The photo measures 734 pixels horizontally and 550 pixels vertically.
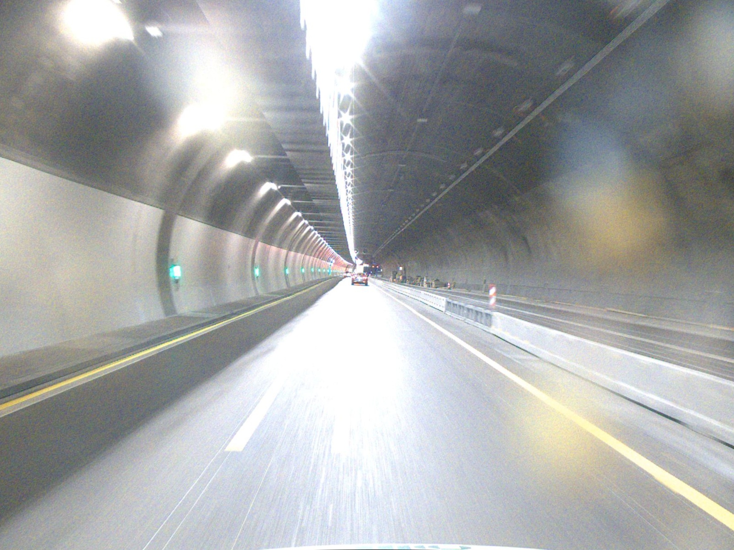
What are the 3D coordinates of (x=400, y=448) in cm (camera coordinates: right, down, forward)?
(29, 144, 646)

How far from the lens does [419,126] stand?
34786 millimetres

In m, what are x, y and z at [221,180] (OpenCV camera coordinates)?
(-5.14, -3.20, 26.25)

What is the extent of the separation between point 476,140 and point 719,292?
15631 mm

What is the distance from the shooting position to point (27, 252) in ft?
42.7

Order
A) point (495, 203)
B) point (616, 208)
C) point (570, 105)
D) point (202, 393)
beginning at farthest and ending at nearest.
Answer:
point (495, 203) → point (616, 208) → point (570, 105) → point (202, 393)

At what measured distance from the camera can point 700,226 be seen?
76.1ft

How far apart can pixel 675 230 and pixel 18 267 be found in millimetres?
20609

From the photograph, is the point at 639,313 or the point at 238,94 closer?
the point at 238,94

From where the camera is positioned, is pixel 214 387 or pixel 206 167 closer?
pixel 214 387

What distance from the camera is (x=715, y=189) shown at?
70.1 feet

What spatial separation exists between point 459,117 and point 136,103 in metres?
19.2

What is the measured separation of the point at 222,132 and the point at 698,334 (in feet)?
46.6

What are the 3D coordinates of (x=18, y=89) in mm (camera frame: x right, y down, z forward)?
(-5220, -2648, 11114)

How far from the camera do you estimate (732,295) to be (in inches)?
850

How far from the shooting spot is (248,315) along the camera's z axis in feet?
82.1

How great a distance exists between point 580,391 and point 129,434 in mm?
5708

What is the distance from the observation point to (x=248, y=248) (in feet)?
130

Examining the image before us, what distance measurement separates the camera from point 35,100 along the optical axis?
11.7 m

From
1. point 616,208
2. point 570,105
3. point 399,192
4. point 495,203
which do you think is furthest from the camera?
point 399,192

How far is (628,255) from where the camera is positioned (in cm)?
2986

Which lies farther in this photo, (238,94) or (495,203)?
(495,203)

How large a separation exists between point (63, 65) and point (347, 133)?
74.8 feet
